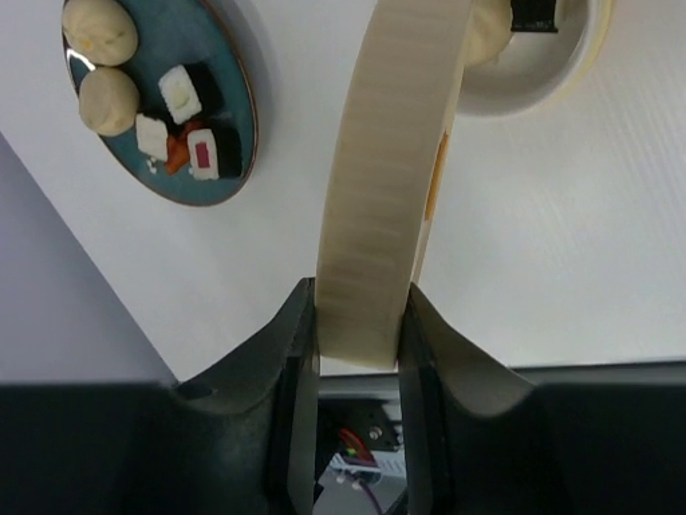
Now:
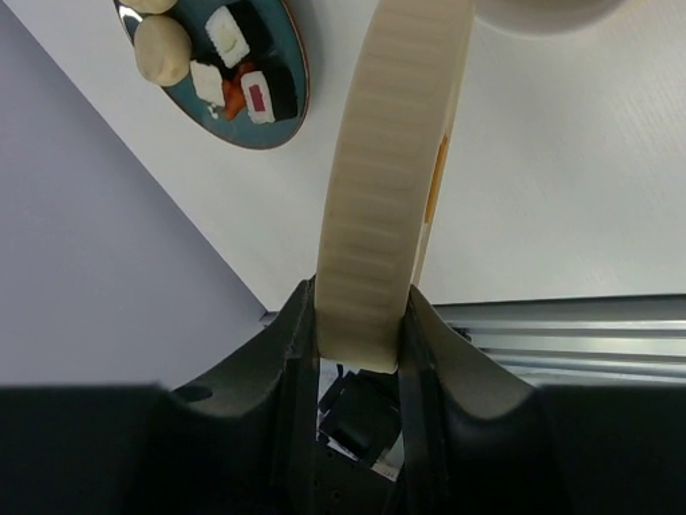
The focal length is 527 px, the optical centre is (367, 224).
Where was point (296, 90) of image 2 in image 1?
[242, 152]
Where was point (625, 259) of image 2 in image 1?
[541, 330]
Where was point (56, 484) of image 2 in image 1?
on the gripper
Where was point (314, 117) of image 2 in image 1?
[257, 178]
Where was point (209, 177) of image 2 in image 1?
[136, 234]
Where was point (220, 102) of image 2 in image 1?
[162, 156]
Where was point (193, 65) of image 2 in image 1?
[139, 118]
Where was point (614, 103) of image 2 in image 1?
[535, 185]
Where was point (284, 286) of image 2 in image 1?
[202, 353]
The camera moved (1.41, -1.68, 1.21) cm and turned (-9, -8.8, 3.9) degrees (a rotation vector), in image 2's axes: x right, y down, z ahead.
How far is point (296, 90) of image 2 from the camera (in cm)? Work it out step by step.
Same point in image 1: (242, 152)
Lens distortion: small
Corrected for the turn = (242, 152) rotated by (9, 8.8, -3.9) degrees = (315, 74)
Disparity in x = 315 - 296 = 19 px
Pixels from centre = 315 - 367 = -52 px
Depth = (focal length · move right - pixels from centre · move ahead) / disparity = (527 · 1.41 - (-52) · 1.21) / 19 = (743.07 - (-62.92)) / 19 = 805.99 / 19 = 42.4 cm
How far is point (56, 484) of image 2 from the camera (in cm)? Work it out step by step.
Same point in image 1: it moves with the camera, so can't triangulate
Depth by eye ≈ 3.0 cm
